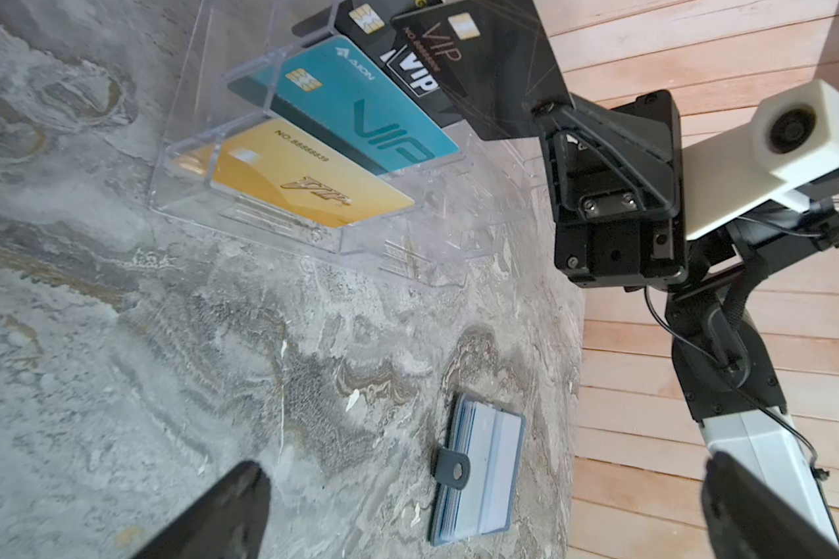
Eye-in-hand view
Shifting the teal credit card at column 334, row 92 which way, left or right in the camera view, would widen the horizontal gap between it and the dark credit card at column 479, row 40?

left

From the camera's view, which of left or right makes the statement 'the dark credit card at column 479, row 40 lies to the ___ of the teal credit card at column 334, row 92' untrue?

left

